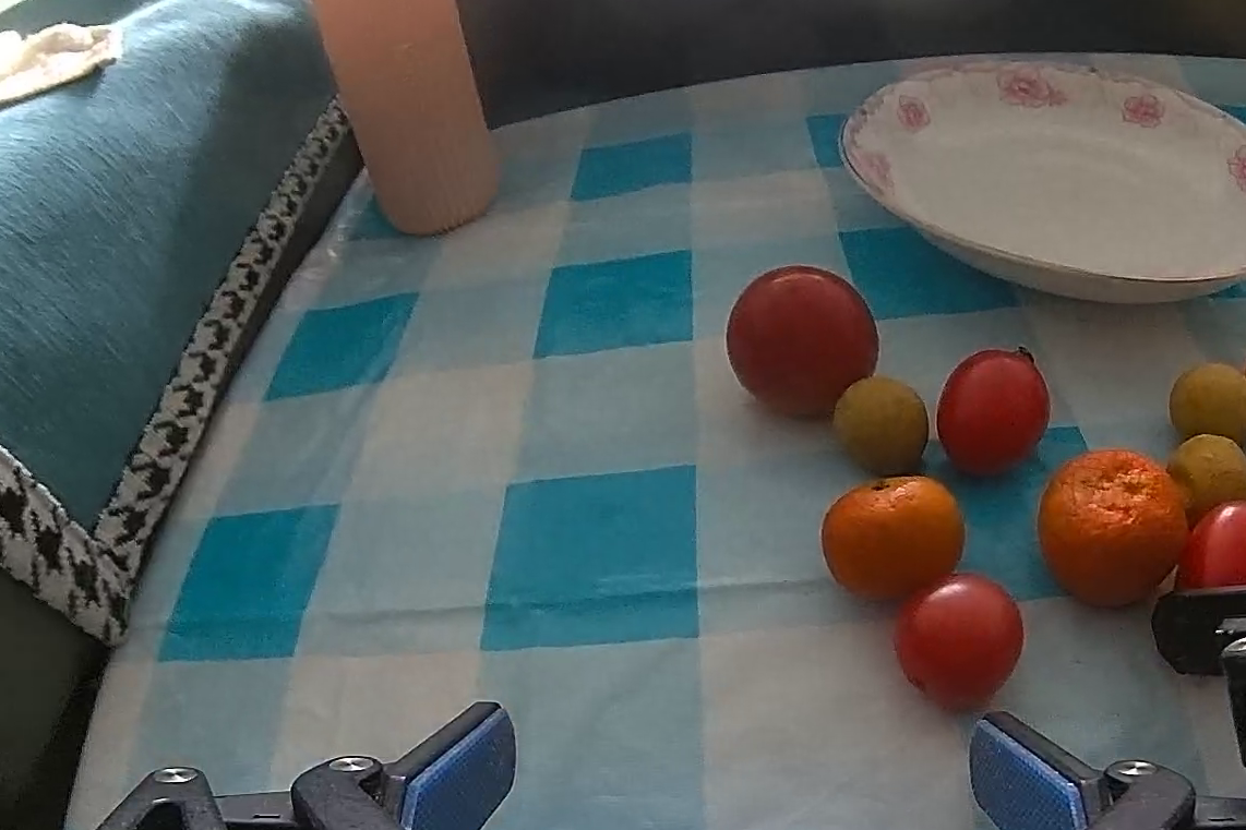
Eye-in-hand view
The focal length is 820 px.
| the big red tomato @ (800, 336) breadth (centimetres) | 4.1 |
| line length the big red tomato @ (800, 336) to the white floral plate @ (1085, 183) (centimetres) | 17.4 |
